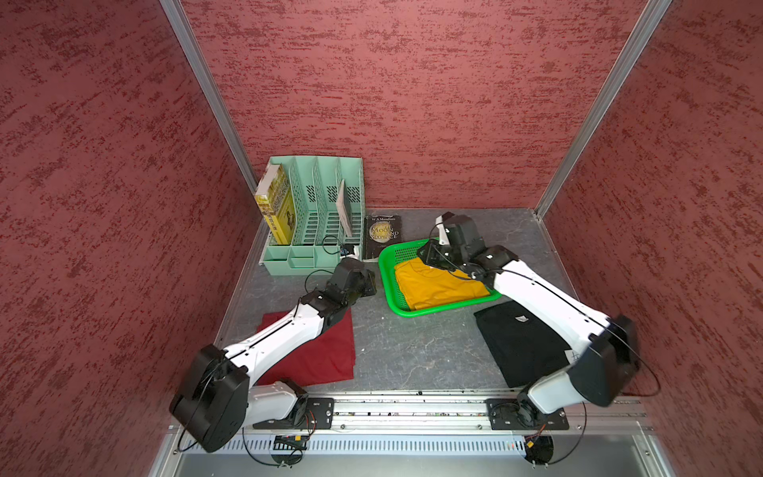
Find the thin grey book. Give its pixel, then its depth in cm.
(343, 202), 100.0 cm
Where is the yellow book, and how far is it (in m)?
(274, 200), 0.948 m
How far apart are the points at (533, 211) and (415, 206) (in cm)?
51.9
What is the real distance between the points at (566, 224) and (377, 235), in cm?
73.2
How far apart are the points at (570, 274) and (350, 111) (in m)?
0.99
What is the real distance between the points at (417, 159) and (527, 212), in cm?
54.4
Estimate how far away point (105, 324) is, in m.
0.57
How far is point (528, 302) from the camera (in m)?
0.52
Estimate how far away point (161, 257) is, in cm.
70.4
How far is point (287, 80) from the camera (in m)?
0.86
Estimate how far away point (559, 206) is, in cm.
115.5
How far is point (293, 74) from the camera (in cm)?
84.5
